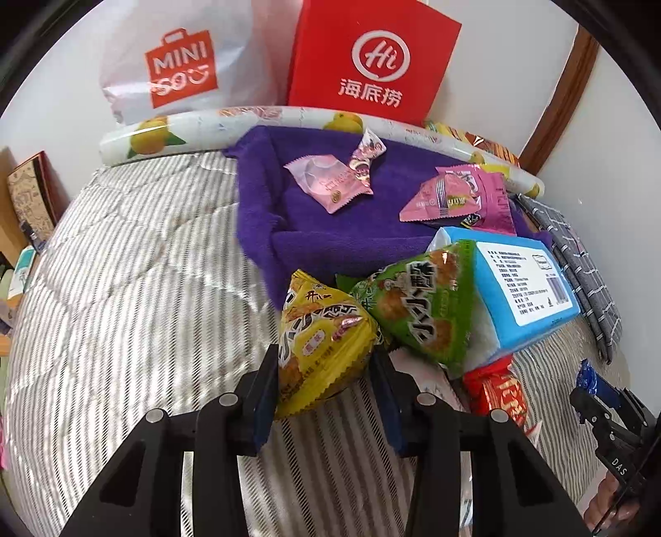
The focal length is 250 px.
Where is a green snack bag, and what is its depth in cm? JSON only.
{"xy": [421, 297], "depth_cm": 12.0}
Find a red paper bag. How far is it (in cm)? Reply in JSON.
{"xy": [350, 75], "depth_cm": 26.1}
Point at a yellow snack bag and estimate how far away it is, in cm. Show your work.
Location: (326, 331)
Edges: (278, 341), (366, 364)
Size in pixels = √((366 − 278)² + (364 − 341)²) = 91 px
Physical size ≈ 4.0 cm
Depth = focal length × physical size ÷ size in pixels = 250 × 4.0 ÷ 91 = 11.0 cm
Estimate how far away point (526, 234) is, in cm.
25.1
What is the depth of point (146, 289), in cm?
14.6
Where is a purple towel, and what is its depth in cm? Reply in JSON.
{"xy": [285, 231], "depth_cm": 15.1}
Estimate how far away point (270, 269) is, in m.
0.141
